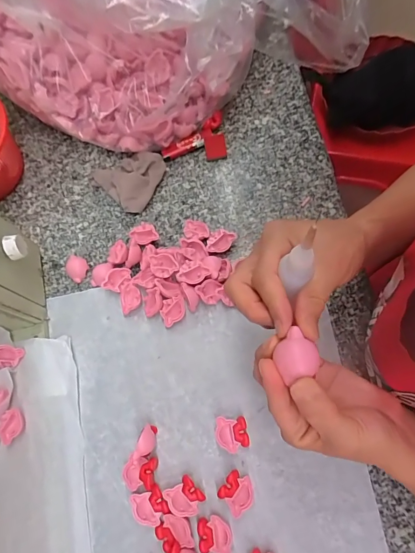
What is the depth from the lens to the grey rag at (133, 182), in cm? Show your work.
Edges: (160, 154), (115, 200)
Physical span parallel to the image plane: about 8.5 cm
Span in the image = sqrt((160 - 115)^2 + (200 - 154)^2) = 64 px
Focal length: about 350 px
Distance = focal length * physical span / span in the image = 350 * 8.5 / 64 = 46.5 cm
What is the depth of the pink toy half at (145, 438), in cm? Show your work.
Edges: (152, 425), (142, 457)
Physical span parallel to the image plane: about 3.5 cm
Span in the image = sqrt((152 - 142)^2 + (457 - 425)^2) = 34 px
Distance = focal length * physical span / span in the image = 350 * 3.5 / 34 = 36.0 cm
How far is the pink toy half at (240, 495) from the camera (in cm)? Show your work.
Edges: (251, 480), (232, 515)
Physical span parallel to the image plane: about 4.0 cm
Span in the image = sqrt((251 - 232)^2 + (515 - 480)^2) = 40 px
Distance = focal length * physical span / span in the image = 350 * 4.0 / 40 = 35.0 cm
